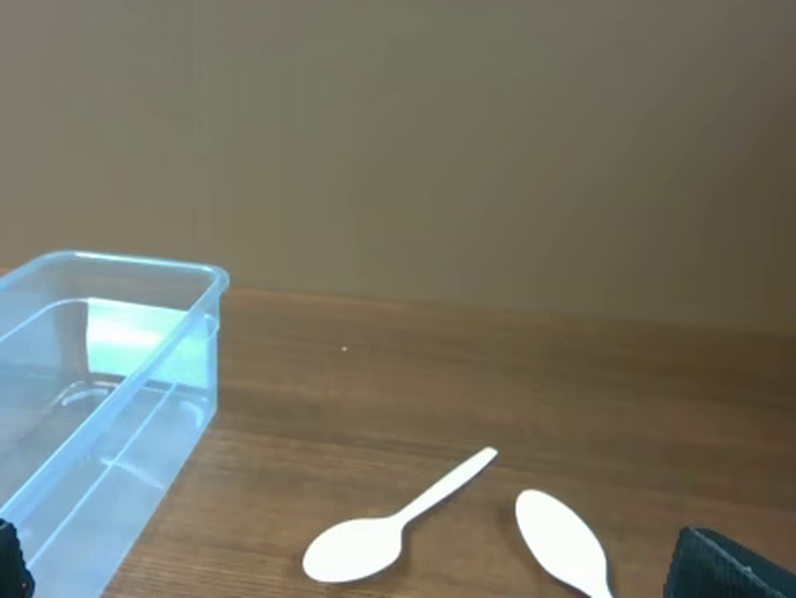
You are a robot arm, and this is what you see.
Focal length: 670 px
**Question:** Give me the side offset to the white spoon at (355, 549), measured from the fingertips.
**Answer:** Right by 3 mm

**Question:** Determine the axial distance between the fingertips and the white spoon at (355, 549).
**Answer:** 186 mm

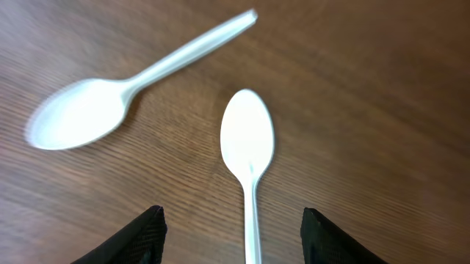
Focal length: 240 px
**Question:** Give me the side offset to the white spoon at (81, 114), measured from the fingertips.
**Answer:** Left by 98 mm

**Question:** Determine the axial distance between the fingertips and the white spoon at (81, 114).
**Answer:** 71 mm

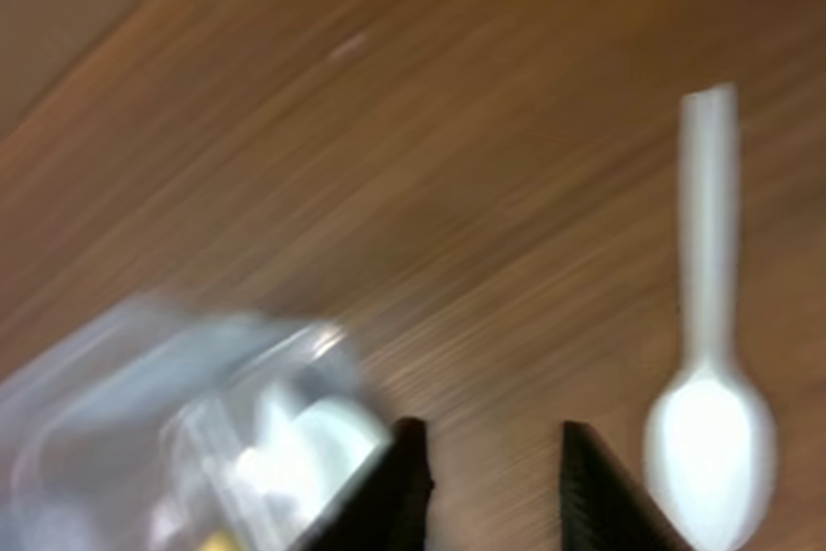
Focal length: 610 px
**Question:** Give me the side offset to the white spoon at (708, 441), measured from the fingertips.
**Answer:** Right by 78 mm

**Question:** Determine the axial distance between the fingertips and the white spoon at (708, 441).
**Answer:** 96 mm

